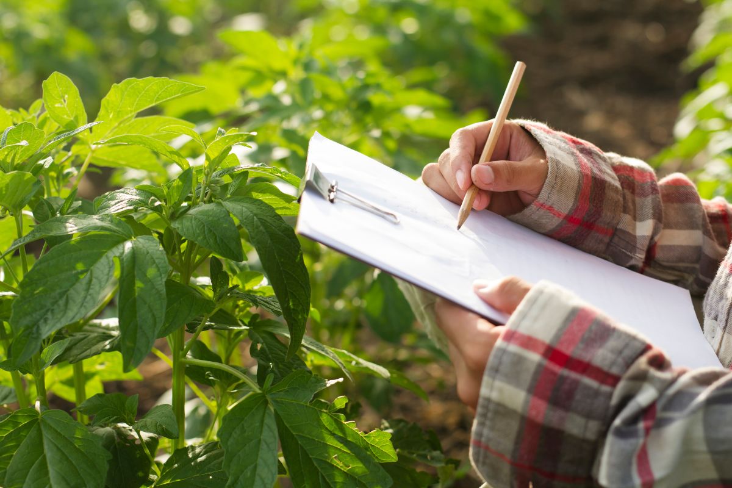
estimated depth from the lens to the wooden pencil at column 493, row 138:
778 mm.
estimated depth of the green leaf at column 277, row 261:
694 mm.
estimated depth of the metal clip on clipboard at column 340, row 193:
703 mm.
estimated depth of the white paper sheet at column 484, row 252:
738 mm.
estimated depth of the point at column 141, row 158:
828 mm.
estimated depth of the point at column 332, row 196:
691 mm.
